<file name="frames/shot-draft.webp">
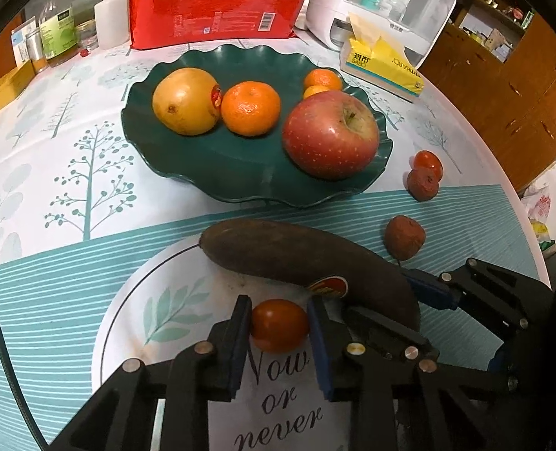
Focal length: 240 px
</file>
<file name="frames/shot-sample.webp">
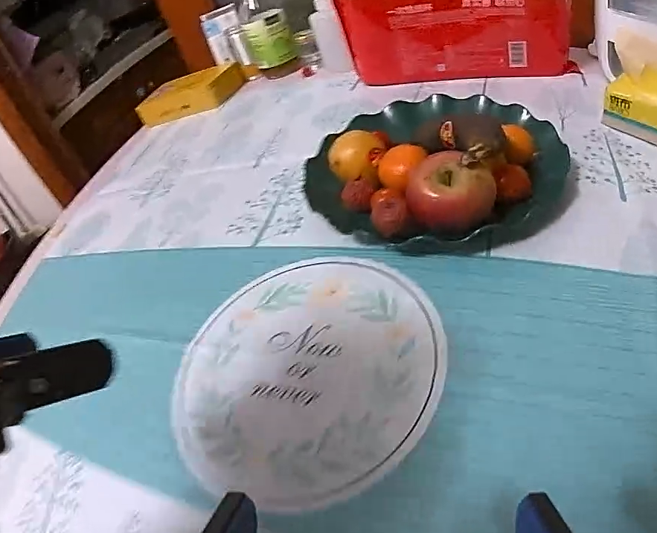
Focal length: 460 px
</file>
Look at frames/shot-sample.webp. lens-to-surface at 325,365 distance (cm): 30.2
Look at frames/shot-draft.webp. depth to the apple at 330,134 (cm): 13.2
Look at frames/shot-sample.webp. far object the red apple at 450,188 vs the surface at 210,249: surface at 210,249
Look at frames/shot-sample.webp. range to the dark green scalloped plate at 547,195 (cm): 33.0
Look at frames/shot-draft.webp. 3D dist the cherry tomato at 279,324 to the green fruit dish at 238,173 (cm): 9.9
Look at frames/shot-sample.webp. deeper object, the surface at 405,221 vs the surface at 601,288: surface at 405,221
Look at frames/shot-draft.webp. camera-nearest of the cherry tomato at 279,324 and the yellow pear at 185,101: cherry tomato
